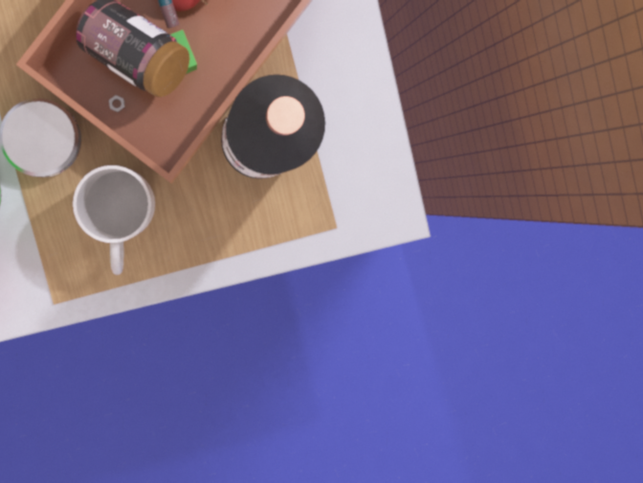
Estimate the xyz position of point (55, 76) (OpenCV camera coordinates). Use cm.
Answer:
(-29.8, -18.5, 101.8)

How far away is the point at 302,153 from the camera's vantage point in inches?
32.03

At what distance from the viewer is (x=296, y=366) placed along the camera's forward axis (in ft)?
6.09

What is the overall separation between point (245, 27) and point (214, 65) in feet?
0.18

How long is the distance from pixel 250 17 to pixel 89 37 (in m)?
0.19

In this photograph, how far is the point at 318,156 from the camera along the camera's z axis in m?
1.07

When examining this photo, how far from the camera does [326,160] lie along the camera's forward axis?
1.07 metres

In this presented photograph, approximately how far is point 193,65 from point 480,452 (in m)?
1.21

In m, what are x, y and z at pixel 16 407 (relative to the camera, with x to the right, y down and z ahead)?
(-0.599, 0.327, 1.782)

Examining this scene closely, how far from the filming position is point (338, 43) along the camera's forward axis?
1.07 metres

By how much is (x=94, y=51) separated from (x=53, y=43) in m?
0.07

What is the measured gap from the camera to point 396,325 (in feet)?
6.17

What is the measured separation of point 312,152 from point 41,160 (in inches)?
13.36

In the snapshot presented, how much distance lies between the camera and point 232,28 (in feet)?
3.42

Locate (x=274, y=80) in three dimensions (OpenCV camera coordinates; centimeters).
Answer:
(-4.2, -14.2, 81.0)

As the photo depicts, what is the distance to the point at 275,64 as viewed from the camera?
105.5 cm

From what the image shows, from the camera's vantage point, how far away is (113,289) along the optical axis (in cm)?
104.2
